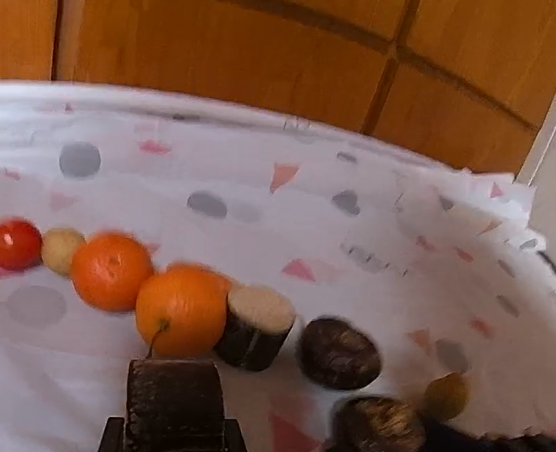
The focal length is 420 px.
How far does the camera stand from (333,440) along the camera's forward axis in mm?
170

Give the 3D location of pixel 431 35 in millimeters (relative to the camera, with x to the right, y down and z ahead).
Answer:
(222, -266, 512)

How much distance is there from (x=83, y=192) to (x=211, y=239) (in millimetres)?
95

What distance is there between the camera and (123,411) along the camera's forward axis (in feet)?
0.472

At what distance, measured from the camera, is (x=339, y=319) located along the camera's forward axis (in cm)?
21.7

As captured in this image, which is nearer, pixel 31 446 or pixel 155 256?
pixel 31 446

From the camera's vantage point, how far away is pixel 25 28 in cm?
34.7

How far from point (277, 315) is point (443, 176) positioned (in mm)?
480

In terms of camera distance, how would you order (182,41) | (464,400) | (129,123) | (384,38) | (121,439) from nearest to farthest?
(121,439), (464,400), (129,123), (182,41), (384,38)

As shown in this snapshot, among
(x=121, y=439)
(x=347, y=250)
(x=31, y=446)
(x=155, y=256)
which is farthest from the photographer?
(x=347, y=250)

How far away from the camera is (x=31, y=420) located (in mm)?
122

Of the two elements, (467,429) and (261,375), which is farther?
(467,429)

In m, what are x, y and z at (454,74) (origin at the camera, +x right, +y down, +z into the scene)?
(0.267, -0.230, 0.557)

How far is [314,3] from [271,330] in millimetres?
408

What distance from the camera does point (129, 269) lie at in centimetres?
17.9

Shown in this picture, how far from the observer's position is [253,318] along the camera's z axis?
0.609ft

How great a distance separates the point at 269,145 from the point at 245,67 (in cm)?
10.2

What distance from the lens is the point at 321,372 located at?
0.637 ft

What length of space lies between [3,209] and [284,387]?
0.637 feet

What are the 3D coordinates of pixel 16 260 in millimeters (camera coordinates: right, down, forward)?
(-129, 13, 180)

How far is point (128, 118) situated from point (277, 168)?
0.162 metres

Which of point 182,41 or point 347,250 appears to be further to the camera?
point 182,41

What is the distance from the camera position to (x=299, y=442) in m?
0.165
